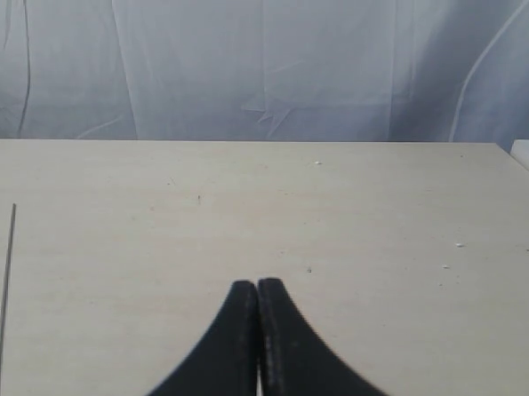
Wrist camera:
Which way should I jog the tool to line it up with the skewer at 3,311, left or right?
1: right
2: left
2
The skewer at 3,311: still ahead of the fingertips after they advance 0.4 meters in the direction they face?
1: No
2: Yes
1
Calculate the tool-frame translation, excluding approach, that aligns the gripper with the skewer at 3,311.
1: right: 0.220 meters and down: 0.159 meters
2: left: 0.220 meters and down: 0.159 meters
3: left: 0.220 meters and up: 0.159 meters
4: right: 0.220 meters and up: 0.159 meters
2
